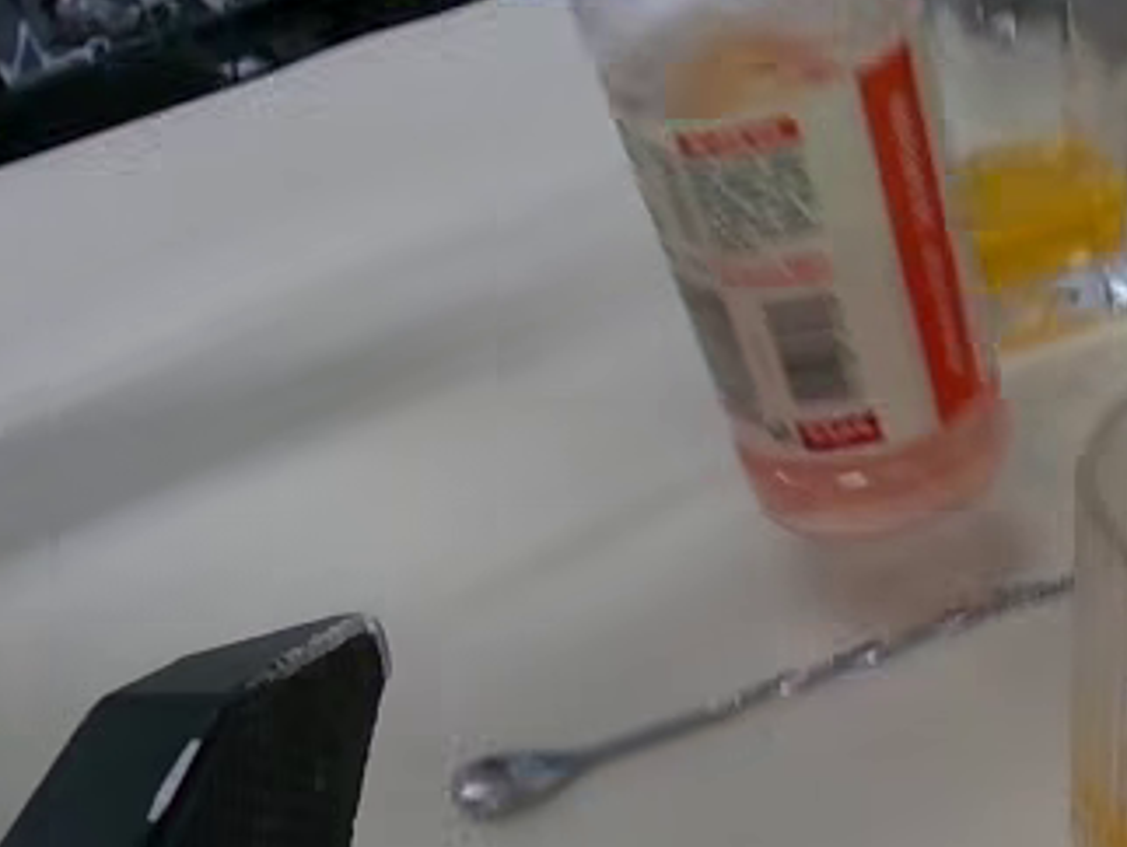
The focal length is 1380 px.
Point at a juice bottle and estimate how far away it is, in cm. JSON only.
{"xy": [747, 15], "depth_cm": 24.9}
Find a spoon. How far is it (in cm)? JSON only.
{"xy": [498, 785], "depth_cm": 30.5}
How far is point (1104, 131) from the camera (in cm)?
37.1
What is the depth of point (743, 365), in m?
0.300
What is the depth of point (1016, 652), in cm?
31.8
